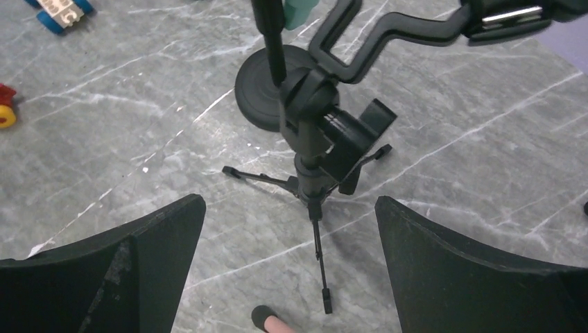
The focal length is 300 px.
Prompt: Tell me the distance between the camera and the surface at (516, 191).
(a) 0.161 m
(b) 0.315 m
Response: b

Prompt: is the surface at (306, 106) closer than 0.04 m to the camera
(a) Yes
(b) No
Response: b

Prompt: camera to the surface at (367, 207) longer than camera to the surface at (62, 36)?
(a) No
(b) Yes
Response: a

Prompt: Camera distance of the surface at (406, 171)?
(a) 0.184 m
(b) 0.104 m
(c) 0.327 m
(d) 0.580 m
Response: c

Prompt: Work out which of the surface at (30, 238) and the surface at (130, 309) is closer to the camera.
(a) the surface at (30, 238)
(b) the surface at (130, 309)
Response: b

